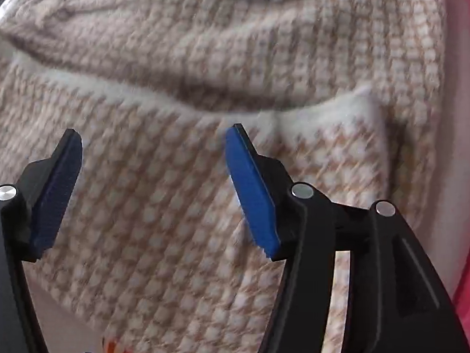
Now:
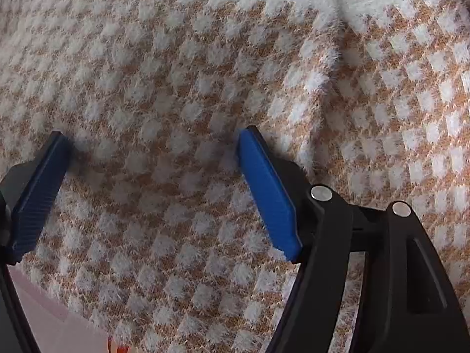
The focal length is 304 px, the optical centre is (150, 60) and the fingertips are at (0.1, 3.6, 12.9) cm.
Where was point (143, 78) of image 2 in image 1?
[130, 170]
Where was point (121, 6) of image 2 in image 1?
[117, 114]
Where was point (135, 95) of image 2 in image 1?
[124, 181]
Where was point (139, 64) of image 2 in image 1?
[127, 161]
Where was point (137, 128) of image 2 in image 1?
[124, 203]
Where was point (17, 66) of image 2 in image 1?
[43, 150]
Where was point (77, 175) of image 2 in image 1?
[82, 231]
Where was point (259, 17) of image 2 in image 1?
[213, 133]
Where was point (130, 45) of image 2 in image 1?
[121, 148]
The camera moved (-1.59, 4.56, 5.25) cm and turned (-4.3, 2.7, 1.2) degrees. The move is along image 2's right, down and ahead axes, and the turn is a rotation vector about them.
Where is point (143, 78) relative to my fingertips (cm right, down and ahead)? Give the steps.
In image 1: (130, 170)
Lens distortion: too large to triangulate
Depth by eye ≈ 12.0 cm
Right of the camera = (x − centre x) × depth ÷ focal length = (143 − 150) × 12.0 ÷ 304 = -0.3 cm
Down from the camera = (y − centre y) × depth ÷ focal length = (78 − 60) × 12.0 ÷ 304 = 0.7 cm
From the fingertips = (right, down, depth) − fingertips = (-0.3, 0.7, 12.0) − (0.1, 3.6, 12.9) = (-0.4, -2.9, -0.9) cm
If I closed now, would that point be between the fingertips? no
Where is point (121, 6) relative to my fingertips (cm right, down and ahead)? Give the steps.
In image 1: (117, 114)
Lens distortion: small
Without the rotation = (117, 114) rotated by (4.3, -2.7, -1.2) degrees = (104, 92)
Disparity in y = 92 − 6 = 86 px
Pixels from centre = 92 − 60 = 32 px
Depth = (focal length × move down − pixels from centre × move ahead) ÷ disparity = (304 × 4.56 − 32 × 5.25) ÷ 86 = (1386.24 − 168) ÷ 86 = 1218.24 ÷ 86 = 14.2 cm
Right of the camera = (x − centre x) × depth ÷ focal length = (121 − 150) × 14.2 ÷ 304 = -1.4 cm
Down from the camera = (y − centre y) × depth ÷ focal length = (6 − 60) × 14.2 ÷ 304 = -2.5 cm
From the fingertips = (right, down, depth) − fingertips = (-1.4, -2.5, 14.2) − (0.1, 3.6, 12.9) = (-1.5, -6.1, 1.3) cm
If I closed now, would that point be between the fingertips? no
